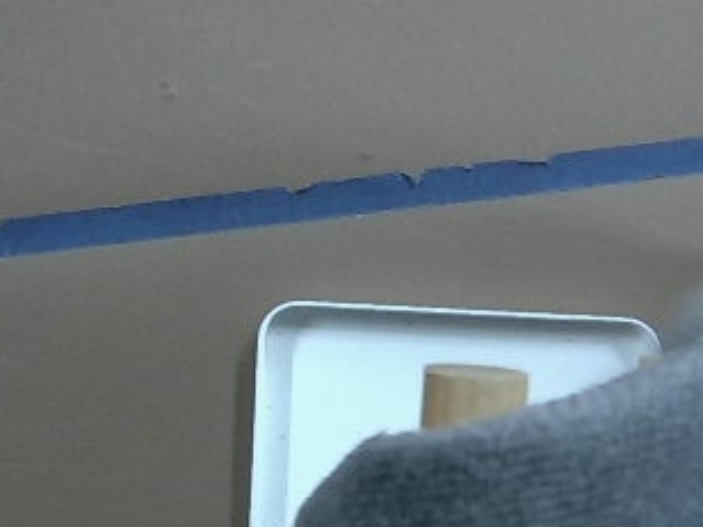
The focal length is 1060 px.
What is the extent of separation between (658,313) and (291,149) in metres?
0.11

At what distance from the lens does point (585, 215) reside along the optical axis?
28.7 centimetres

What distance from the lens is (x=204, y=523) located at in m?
0.28

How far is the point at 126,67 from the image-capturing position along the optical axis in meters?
0.28

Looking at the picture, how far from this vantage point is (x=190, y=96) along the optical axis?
0.927ft

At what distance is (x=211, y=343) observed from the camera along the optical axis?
0.928 feet

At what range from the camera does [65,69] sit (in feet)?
0.92

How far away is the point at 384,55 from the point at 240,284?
2.80 inches

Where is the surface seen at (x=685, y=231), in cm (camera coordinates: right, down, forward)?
(9.1, -0.9, 28.7)

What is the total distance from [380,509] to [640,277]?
6.01 inches

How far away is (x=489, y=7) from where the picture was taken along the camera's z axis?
0.936 ft

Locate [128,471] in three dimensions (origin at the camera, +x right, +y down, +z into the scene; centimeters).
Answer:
(-6.0, 5.6, 28.2)

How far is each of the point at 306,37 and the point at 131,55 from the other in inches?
1.81

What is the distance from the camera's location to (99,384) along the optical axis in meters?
0.28

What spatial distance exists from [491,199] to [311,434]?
0.261ft

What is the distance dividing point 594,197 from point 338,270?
7.2 centimetres

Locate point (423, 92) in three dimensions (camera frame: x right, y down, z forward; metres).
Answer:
(0.019, -0.045, 0.285)

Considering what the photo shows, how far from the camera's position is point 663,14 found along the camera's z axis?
287mm
